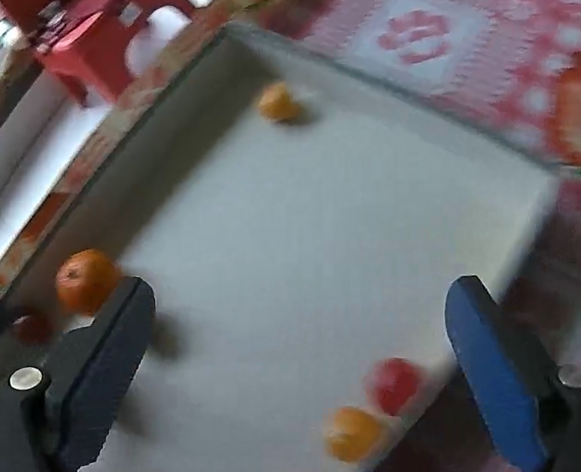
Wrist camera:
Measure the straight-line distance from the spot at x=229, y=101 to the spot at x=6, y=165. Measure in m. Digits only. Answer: 1.383
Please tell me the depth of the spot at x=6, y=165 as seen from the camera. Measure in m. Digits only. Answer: 1.316
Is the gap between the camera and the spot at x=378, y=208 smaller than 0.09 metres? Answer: Nope
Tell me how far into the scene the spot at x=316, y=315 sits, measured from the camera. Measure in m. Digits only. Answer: 0.209
